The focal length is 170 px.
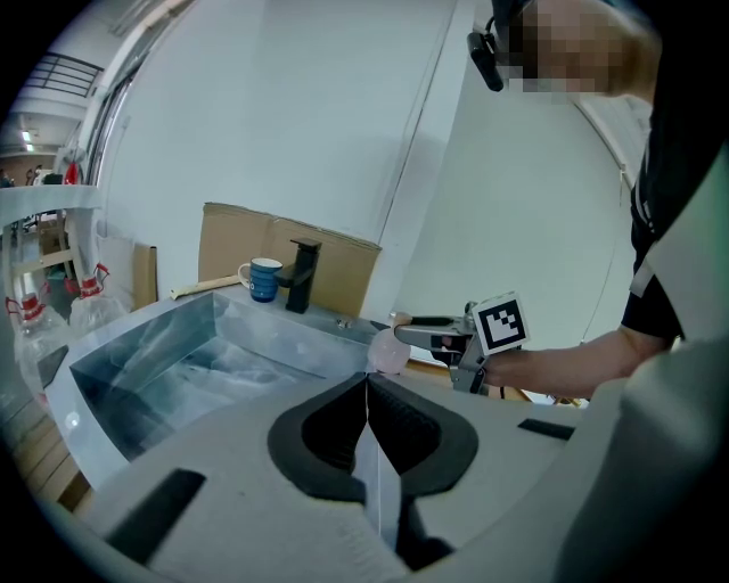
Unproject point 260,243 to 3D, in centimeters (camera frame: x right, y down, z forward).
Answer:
(-31.2, -13.6, 45.2)

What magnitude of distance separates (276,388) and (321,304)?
0.826 ft

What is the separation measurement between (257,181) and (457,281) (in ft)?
2.765

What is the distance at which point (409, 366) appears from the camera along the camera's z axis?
569 mm

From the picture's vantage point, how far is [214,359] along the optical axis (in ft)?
1.017

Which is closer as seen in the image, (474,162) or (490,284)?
(474,162)

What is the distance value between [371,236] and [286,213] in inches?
10.09

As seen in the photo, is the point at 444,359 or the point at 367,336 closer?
the point at 444,359

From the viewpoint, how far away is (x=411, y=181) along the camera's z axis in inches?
16.15

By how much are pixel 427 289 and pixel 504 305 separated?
1.817 ft

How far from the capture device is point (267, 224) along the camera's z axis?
44.0 cm

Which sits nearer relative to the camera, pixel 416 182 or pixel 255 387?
pixel 255 387

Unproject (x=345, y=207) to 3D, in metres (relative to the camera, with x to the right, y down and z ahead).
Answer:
(-0.055, -0.224, 0.444)

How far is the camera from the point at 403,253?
18.20 inches

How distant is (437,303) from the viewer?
2.440ft

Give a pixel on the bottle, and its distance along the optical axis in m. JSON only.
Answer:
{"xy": [386, 354], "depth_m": 0.297}

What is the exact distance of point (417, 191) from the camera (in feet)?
1.365

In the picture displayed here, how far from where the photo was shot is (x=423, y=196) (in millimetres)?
419
